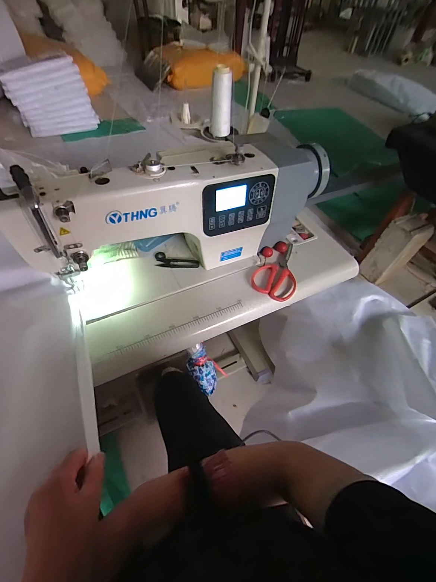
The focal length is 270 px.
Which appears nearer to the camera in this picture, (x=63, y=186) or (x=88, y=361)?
(x=63, y=186)

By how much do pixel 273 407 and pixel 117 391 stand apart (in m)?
0.661

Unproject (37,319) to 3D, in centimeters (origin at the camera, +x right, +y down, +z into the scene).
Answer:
(-31.9, 5.1, 47.7)

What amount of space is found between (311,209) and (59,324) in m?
1.931

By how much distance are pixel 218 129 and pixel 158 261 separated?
495 millimetres

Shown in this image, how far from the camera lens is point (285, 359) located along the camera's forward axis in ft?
2.822

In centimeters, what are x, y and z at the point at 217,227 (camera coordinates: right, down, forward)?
(-0.1, -12.4, 52.8)

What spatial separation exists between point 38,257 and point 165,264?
26.0 centimetres

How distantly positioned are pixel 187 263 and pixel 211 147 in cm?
25.2

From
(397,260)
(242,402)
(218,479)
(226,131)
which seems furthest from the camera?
(397,260)

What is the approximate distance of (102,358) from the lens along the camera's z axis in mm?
477

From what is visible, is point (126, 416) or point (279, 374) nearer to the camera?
point (279, 374)

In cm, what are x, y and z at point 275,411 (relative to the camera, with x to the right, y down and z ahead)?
(16.5, 34.3, 76.8)

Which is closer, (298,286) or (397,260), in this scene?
(298,286)

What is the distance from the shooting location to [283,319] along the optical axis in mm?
926

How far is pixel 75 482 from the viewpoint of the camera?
319 millimetres

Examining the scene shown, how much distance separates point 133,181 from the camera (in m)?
0.433

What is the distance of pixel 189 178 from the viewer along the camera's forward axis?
45.4 centimetres

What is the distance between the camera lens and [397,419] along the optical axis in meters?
0.638

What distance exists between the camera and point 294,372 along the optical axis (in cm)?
83.0

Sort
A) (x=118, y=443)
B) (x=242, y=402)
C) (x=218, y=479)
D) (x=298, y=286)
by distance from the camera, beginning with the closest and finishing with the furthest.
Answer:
(x=218, y=479) < (x=298, y=286) < (x=118, y=443) < (x=242, y=402)

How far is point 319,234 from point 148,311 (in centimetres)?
51.0

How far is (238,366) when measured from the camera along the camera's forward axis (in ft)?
4.145
